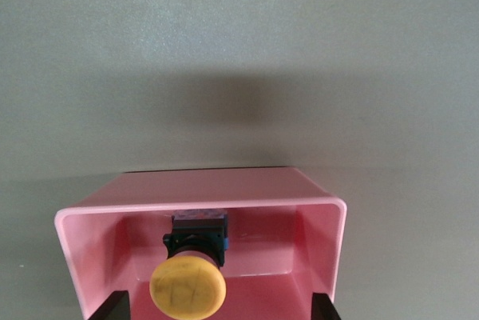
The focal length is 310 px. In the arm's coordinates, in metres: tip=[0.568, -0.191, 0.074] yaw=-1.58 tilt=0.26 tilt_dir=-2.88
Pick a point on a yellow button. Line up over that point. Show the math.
Yellow button: pixel (188, 286)
Where the gripper would land: (223, 300)
Gap right in the picture ≈ -0.017 m
Gap up in the picture ≈ 0.014 m
Picture right, in the arm's axes = (cos(yaw), sin(yaw)) = (cos(-1.58), sin(-1.58)) = (-0.009, -1.000)
Picture up, in the arm's axes = (-sin(yaw), cos(yaw)) = (1.000, -0.009)
Move = gap right · picture right + gap up · picture up = -0.017 · (-0.009, -1.000) + 0.014 · (1.000, -0.009) = (0.014, 0.017) m
Goal = tip + move = (0.568, -0.191) + (0.014, 0.017) = (0.582, -0.174) m
Length of the move = √(0.014² + 0.017²) = 0.022 m
Lined up before the move (within 0.02 m)? 0.022 ≥ 0.02, so no
